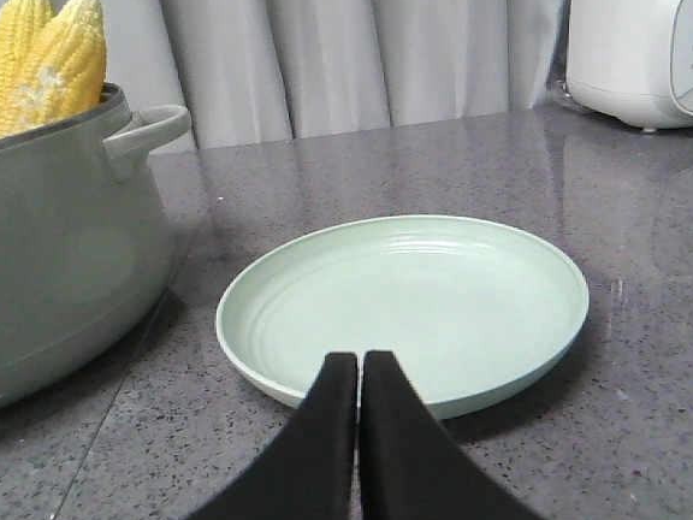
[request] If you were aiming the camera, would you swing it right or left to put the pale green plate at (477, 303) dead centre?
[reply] right
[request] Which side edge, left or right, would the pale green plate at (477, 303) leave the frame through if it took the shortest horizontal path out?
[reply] right
